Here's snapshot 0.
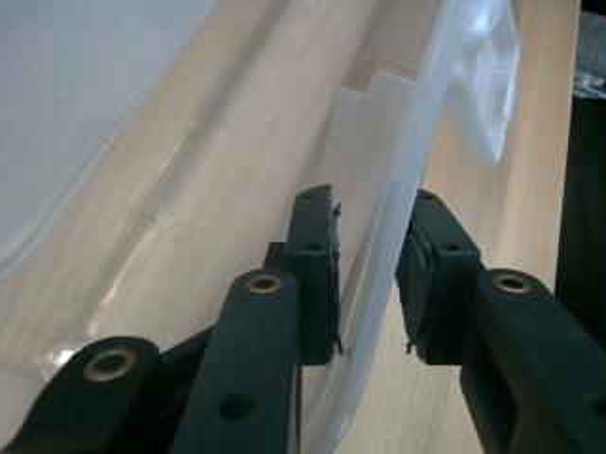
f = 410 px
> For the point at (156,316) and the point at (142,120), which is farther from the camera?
point at (142,120)
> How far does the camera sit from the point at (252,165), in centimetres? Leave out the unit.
19.9
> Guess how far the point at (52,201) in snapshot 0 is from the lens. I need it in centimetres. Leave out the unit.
18.4
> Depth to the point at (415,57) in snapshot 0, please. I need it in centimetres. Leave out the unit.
23.8
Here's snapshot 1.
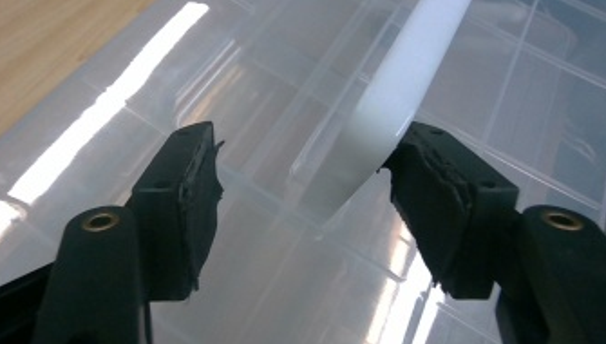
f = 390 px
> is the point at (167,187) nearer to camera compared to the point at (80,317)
No.
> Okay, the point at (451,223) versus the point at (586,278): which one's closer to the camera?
point at (586,278)
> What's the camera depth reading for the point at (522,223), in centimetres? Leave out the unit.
7.5
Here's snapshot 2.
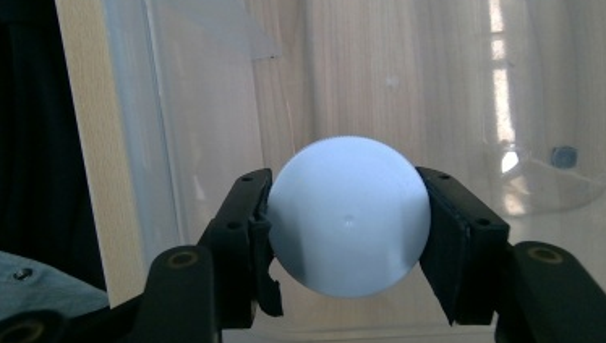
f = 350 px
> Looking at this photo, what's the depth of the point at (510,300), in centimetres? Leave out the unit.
6.5
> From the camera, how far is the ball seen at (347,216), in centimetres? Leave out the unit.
8.4
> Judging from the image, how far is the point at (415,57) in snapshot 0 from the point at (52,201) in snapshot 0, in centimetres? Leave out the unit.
20.3
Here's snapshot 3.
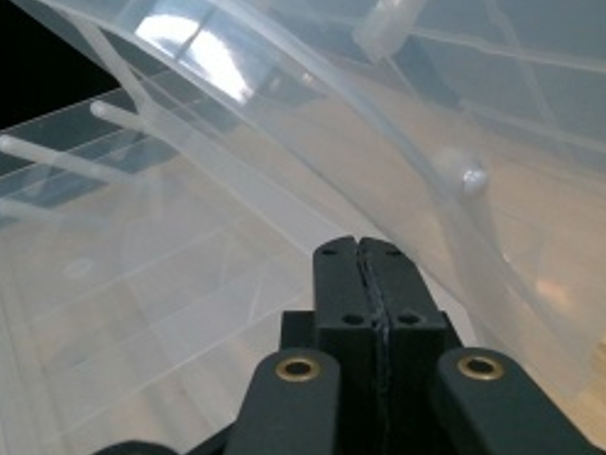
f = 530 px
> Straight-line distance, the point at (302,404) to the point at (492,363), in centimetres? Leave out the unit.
2.7
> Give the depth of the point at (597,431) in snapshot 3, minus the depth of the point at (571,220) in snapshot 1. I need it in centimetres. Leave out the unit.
21.0
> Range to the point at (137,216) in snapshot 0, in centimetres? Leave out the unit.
18.4
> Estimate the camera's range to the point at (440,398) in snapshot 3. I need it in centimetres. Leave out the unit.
6.7
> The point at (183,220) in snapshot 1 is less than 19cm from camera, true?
Yes.
